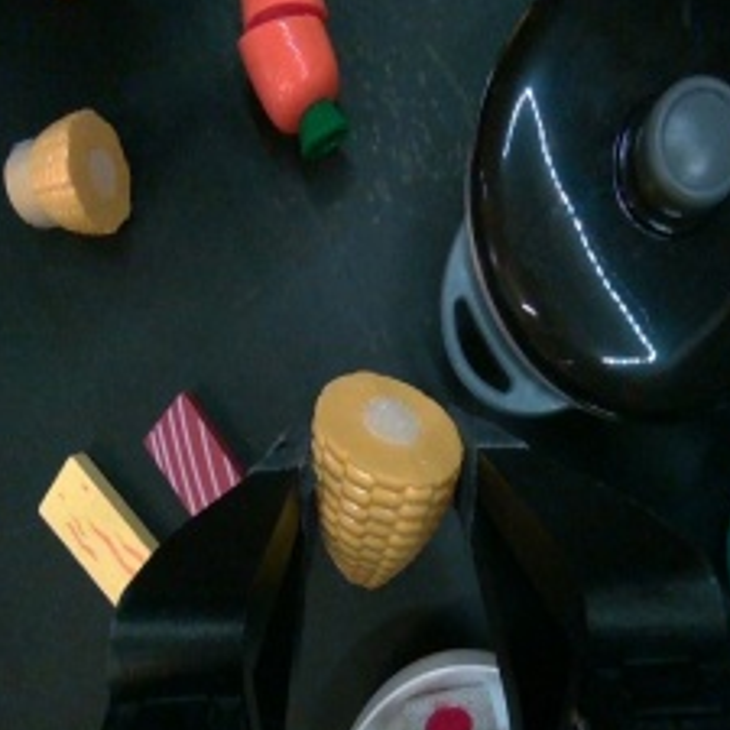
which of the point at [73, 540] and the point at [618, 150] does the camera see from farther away point at [73, 540]
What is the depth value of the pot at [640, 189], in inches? 5.5
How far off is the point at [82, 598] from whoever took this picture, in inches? 8.9
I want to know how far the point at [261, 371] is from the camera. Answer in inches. 8.9
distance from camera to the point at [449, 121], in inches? 8.8
